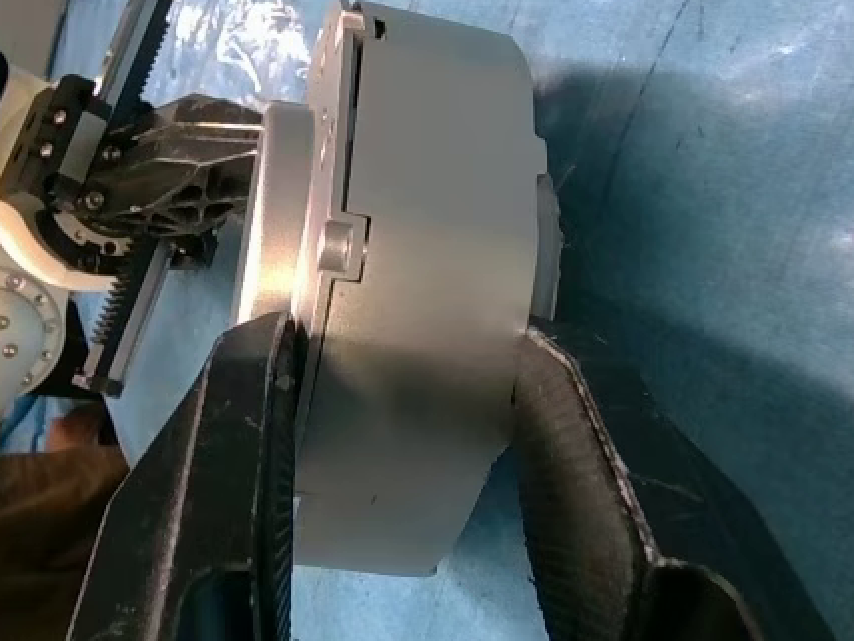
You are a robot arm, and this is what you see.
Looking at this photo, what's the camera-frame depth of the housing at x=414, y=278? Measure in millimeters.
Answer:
About 90 mm.
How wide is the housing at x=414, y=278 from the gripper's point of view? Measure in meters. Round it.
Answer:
About 0.03 m.
